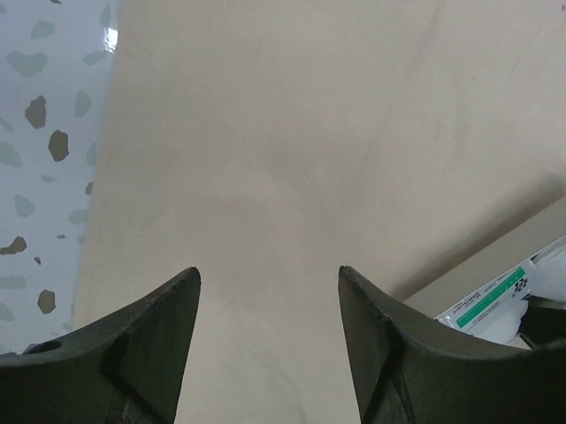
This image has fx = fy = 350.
Operator: Is the green strip located at 519,273 positioned less than 10 centimetres from the arm's fingertips?
Robot: No
